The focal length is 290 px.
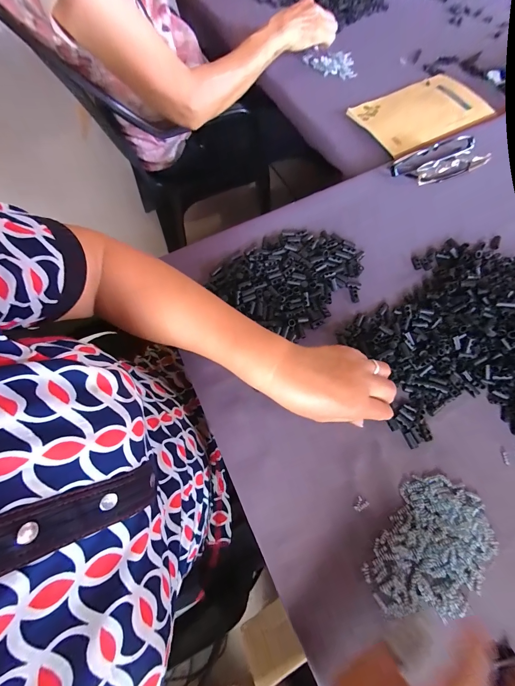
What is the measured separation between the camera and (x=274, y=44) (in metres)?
0.520

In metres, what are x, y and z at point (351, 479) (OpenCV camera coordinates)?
(0.101, 0.147, 0.314)

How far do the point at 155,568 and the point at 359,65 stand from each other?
0.868 meters

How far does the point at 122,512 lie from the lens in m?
0.197

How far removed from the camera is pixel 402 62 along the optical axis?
1.912 ft

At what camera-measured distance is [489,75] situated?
0.559 metres

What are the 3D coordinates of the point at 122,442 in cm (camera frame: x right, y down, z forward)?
(-9.4, 6.9, 20.4)

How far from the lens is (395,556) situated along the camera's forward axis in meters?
0.290

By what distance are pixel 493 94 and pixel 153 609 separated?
88.1cm

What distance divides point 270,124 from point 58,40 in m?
0.388

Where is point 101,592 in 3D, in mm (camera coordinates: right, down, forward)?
(-95, 152, 177)

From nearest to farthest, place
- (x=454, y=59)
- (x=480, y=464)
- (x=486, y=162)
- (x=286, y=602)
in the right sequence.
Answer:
(x=286, y=602) < (x=480, y=464) < (x=486, y=162) < (x=454, y=59)

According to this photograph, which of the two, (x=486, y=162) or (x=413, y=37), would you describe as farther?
(x=413, y=37)

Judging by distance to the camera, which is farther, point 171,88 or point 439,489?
point 171,88

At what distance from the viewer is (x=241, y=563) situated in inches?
14.96

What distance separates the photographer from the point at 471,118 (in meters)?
0.506

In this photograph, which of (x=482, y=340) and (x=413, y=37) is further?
(x=413, y=37)

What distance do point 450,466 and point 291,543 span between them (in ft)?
0.622

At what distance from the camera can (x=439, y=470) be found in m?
0.317

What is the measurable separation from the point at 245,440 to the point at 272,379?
3.56 inches

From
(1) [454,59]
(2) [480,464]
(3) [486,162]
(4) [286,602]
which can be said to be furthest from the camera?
(1) [454,59]

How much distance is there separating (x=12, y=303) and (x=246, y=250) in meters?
0.276

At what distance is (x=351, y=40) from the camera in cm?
62.3
